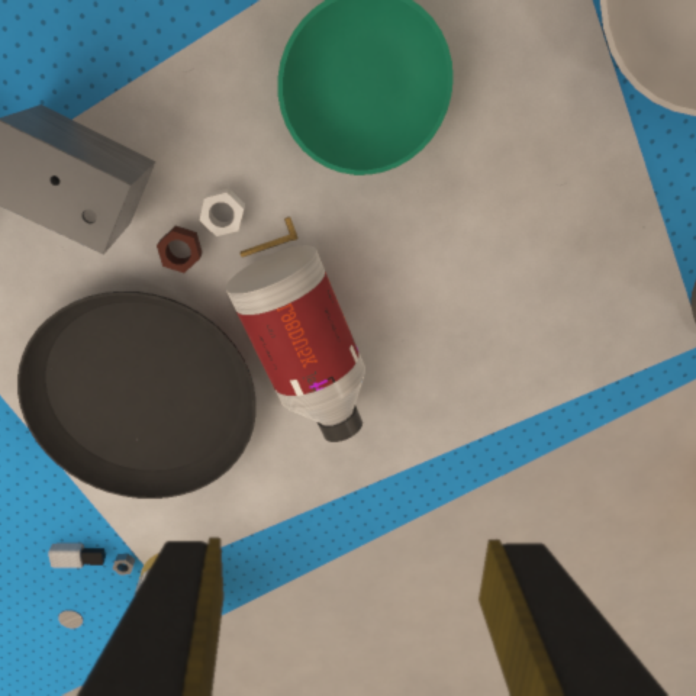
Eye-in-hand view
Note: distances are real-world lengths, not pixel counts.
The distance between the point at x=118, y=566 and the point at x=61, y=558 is 4.7 centimeters.
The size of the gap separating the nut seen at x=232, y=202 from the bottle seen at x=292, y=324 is 2.6 centimeters.
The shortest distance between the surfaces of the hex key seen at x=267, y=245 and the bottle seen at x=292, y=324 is 0.4 centimeters.
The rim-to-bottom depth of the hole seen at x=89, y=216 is 0.3 centimeters.
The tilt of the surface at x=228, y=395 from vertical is 90°.
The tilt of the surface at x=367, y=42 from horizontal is 2°.
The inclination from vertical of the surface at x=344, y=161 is 34°.
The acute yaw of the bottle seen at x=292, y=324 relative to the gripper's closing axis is 67°.
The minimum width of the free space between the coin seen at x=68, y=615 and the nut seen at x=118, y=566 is 7.1 centimeters.
